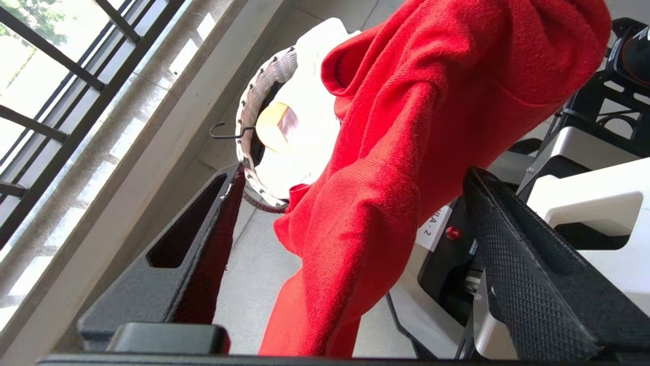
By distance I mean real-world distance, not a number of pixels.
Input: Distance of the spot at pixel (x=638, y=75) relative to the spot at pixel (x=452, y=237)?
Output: Approx. 422 mm.
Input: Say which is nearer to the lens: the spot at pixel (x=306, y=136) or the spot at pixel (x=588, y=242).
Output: The spot at pixel (x=588, y=242).
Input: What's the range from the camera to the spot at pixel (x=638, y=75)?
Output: Approx. 531 mm.
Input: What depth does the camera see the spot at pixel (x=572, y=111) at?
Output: Approx. 535 mm.
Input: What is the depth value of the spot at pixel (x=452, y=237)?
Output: Approx. 735 mm.
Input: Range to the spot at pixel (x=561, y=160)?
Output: Approx. 518 mm.
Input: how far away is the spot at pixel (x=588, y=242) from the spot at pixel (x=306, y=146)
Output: Approx. 547 mm.
